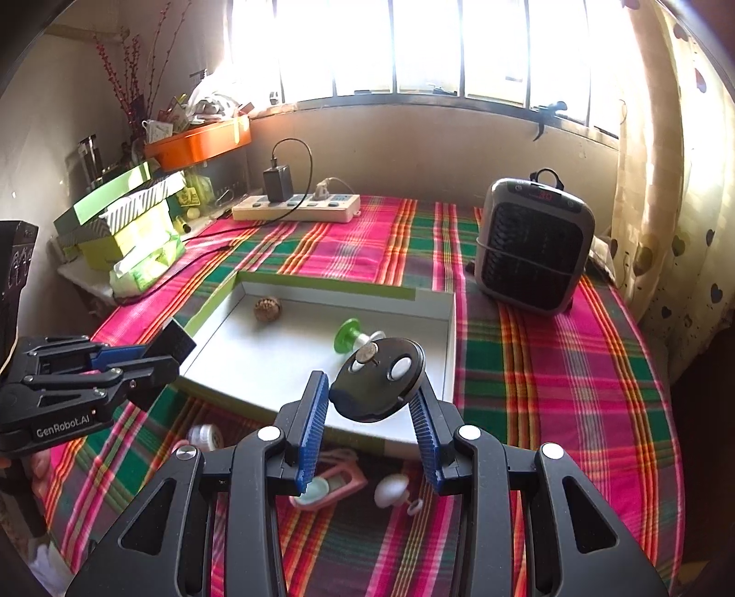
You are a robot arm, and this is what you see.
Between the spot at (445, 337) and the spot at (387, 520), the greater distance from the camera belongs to the spot at (445, 337).
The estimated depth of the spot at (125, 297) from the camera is 34 cm.
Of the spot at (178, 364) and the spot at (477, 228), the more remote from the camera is the spot at (477, 228).
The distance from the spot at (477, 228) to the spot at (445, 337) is 27 cm.
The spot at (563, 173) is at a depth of 43 cm.
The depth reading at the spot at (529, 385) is 21 cm.
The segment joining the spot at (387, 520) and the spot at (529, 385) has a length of 16 cm.
